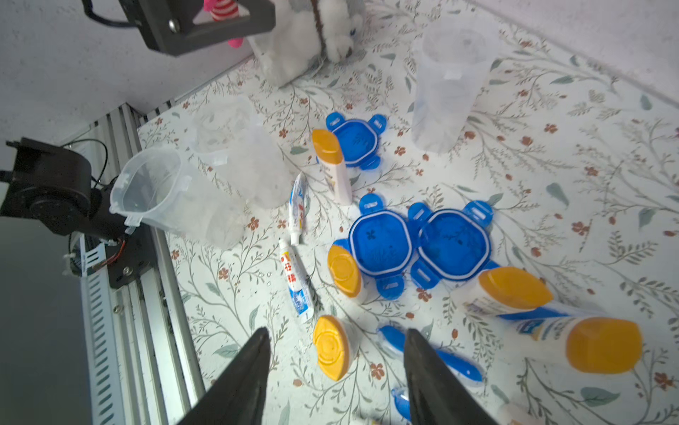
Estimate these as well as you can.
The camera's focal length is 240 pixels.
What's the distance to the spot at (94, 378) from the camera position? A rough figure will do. 312 mm.
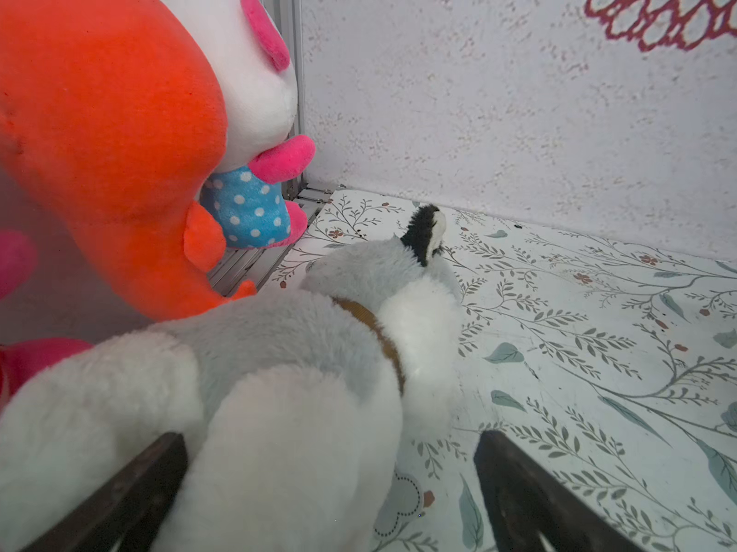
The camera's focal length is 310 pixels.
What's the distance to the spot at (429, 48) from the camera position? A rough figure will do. 329 mm.
